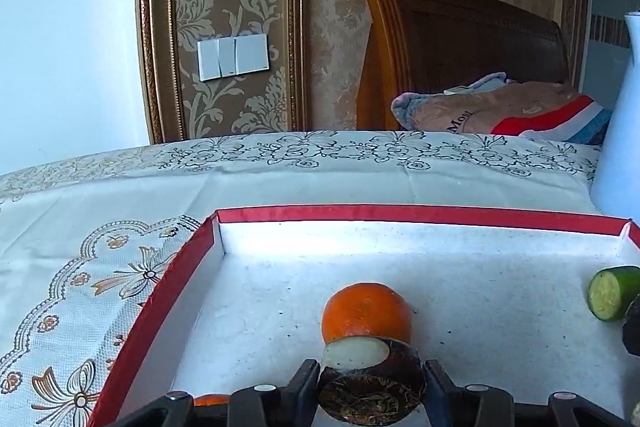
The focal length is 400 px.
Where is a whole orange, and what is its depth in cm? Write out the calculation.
Location: (373, 309)
Opposite edges: (323, 313), (411, 313)
Apparent span = 411 - 323 = 88 px
Real span ≈ 4.2 cm
Depth = focal length * real span / apparent span = 400 * 4.2 / 88 = 19.1 cm
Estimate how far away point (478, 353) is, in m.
0.20
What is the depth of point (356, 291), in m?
0.19
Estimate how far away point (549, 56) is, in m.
1.91
